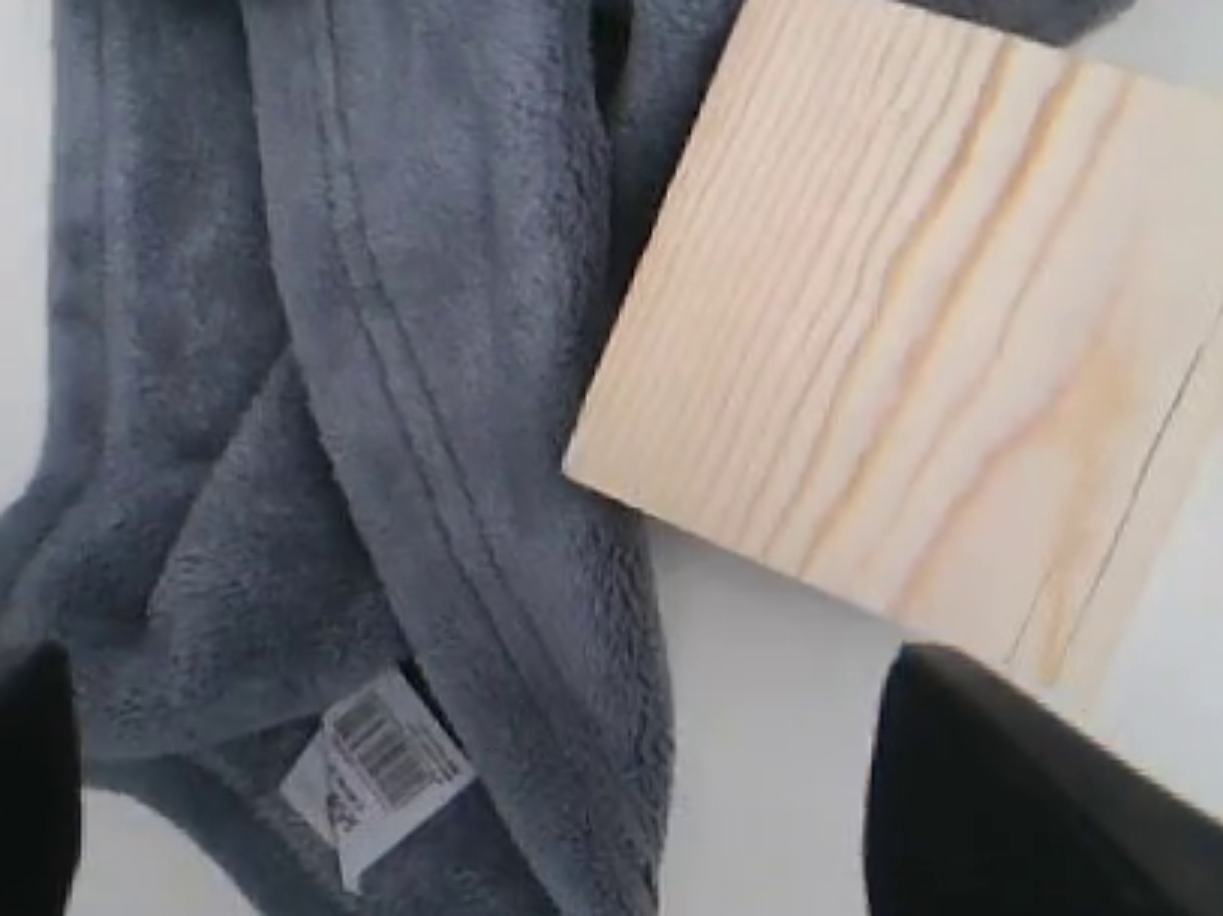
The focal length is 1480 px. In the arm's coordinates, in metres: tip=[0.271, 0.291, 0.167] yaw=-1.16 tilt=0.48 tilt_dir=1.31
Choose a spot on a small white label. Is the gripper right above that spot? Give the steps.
Small white label: pixel (380, 770)
Going straight down, the gripper lands at: (796, 537)
Error right in the picture ≈ -0.082 m
Error up in the picture ≈ -0.053 m
Picture right, in the arm's axes = (cos(yaw), sin(yaw)) = (cos(-1.16), sin(-1.16)) = (0.399, -0.917)
Picture up, in the arm's axes = (-sin(yaw), cos(yaw)) = (0.917, 0.399)
Move = error right × picture right + error up × picture up = -0.082 × (0.399, -0.917) + (-0.053) × (0.917, 0.399) = (-0.081, 0.054) m
Goal = tip + move = (0.271, 0.291) + (-0.081, 0.054) = (0.190, 0.345) m
Length of the move = √((-0.081)² + 0.054²) = 0.097 m
Lined up (within 0.02 m)? 0.097 ≥ 0.02, so no
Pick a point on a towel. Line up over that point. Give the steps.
Towel: pixel (401, 4)
Going straight down, the gripper lands at: (796, 537)
Error right in the picture ≈ -0.069 m
Error up in the picture ≈ 0.098 m
Picture right, in the arm's axes = (cos(yaw), sin(yaw)) = (cos(-1.16), sin(-1.16)) = (0.399, -0.917)
Picture up, in the arm's axes = (-sin(yaw), cos(yaw)) = (0.917, 0.399)
Move = error right × picture right + error up × picture up = -0.069 × (0.399, -0.917) + 0.098 × (0.917, 0.399) = (0.062, 0.102) m
Goal = tip + move = (0.271, 0.291) + (0.062, 0.102) = (0.333, 0.393) m
Length of the move = √(0.062² + 0.102²) = 0.119 m
Lined up before moving (within 0.02 m)? 0.119 ≥ 0.02, so no
